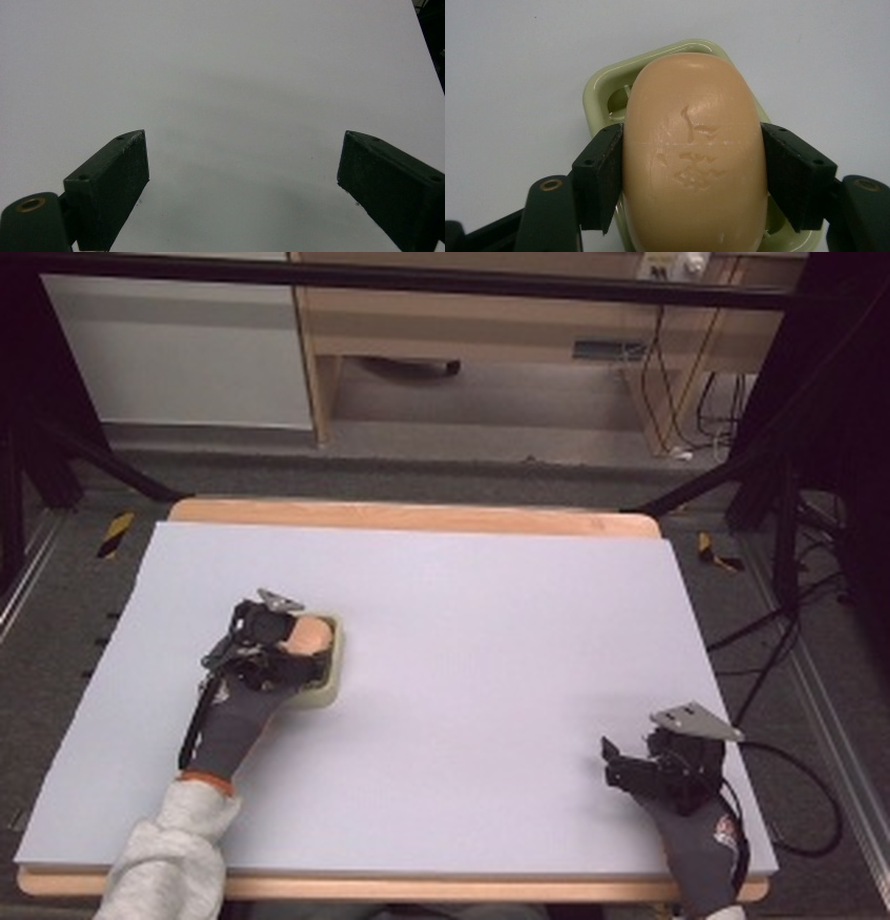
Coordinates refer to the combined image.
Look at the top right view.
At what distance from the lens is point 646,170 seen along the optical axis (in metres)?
0.074

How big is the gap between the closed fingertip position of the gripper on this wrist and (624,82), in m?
0.052

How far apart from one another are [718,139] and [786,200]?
3.1 cm

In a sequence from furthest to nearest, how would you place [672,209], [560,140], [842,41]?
[842,41] → [560,140] → [672,209]

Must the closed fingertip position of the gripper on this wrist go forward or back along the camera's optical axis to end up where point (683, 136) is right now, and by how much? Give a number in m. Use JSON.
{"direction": "back", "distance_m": 0.038}

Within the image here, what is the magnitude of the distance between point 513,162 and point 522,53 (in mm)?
87

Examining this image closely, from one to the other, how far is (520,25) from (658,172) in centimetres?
19.0

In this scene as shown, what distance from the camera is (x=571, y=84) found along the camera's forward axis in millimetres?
161

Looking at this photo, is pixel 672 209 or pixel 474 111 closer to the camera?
pixel 672 209

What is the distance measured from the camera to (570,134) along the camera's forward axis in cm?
14.7

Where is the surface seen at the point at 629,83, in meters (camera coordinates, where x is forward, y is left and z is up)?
(0.135, 0.022, 0.025)

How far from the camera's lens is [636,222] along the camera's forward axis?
2.91 inches

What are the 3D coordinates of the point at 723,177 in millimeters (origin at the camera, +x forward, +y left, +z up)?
(73, -18, -16)

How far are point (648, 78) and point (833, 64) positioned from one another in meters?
0.147

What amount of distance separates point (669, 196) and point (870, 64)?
0.179 metres

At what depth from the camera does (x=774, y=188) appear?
8.2 cm

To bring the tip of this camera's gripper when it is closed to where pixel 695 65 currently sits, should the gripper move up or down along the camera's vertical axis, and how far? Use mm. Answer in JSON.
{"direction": "up", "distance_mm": 31}

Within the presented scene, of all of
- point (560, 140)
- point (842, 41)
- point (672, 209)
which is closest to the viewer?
point (672, 209)

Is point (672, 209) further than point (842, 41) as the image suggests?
No

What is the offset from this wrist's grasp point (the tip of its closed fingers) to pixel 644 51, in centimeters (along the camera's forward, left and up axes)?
(5.7, 2.7, 6.4)

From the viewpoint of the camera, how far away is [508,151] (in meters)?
0.144

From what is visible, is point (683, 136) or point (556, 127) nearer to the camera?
point (683, 136)

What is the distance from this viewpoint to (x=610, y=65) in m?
0.127

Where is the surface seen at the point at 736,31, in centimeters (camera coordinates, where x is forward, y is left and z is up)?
(17.5, -5.3, 7.3)

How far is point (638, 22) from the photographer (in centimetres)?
18.2

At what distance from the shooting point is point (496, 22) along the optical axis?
0.188 metres

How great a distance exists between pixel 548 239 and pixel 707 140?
0.168 feet
